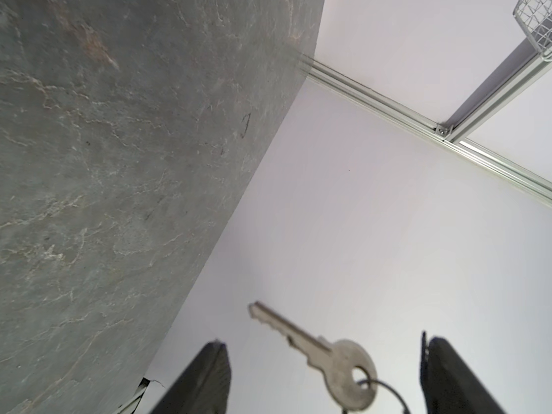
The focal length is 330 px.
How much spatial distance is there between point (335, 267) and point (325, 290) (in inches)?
1.93

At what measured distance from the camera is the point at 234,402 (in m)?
0.70

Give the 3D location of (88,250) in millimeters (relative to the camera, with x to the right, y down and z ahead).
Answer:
(-135, 28, 270)

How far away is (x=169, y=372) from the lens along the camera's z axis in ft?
2.30

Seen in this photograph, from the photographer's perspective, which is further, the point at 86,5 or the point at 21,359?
the point at 21,359

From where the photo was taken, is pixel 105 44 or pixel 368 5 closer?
pixel 105 44

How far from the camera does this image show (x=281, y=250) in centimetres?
74.4

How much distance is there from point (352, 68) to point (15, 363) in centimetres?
73.8

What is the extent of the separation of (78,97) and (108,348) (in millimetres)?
302

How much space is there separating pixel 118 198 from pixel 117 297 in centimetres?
13.3

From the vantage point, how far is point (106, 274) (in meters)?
0.31

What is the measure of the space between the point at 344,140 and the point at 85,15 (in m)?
0.68

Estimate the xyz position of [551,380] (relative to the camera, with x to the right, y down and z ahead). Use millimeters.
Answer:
(614, 359, 706)

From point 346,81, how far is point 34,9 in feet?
2.44

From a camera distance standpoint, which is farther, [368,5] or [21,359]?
[368,5]

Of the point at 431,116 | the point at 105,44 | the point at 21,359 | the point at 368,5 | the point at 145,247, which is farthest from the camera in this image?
the point at 431,116

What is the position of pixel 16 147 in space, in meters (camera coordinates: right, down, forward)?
(-0.118, -0.027, 0.168)

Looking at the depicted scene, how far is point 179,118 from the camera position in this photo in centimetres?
29.5

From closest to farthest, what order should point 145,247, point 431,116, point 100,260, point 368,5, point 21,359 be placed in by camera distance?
point 21,359 → point 100,260 → point 145,247 → point 368,5 → point 431,116

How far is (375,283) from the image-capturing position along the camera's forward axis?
0.74 metres

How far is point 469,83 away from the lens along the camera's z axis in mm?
628

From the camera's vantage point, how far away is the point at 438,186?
30.61 inches

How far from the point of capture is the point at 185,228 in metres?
0.46
